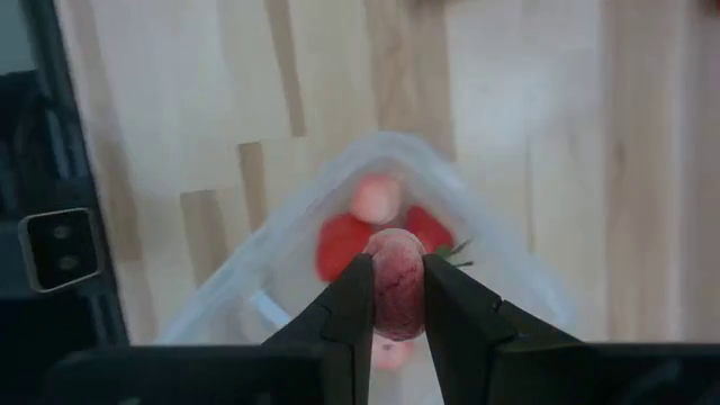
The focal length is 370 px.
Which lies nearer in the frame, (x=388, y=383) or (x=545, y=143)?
(x=545, y=143)

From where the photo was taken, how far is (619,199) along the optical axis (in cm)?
22.2

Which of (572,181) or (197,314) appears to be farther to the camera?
(197,314)

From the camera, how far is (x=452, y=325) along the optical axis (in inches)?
2.86

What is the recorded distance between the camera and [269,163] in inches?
8.94

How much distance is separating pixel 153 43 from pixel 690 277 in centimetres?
36.4

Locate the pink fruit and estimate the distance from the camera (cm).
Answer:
[395, 295], 9.4 cm

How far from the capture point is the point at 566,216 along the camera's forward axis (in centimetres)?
22.5

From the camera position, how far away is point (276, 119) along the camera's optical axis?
0.733 feet

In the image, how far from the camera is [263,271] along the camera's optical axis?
23.7cm

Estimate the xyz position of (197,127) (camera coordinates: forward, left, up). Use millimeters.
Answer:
(226, 102, 48)

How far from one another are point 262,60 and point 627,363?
0.747 feet

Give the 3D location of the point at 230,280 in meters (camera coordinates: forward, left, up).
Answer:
(0.239, 0.086, -0.050)

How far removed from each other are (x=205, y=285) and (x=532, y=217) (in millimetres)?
215

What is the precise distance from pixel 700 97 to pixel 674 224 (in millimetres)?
76

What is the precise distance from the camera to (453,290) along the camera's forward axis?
0.256 ft

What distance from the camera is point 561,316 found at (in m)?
0.23
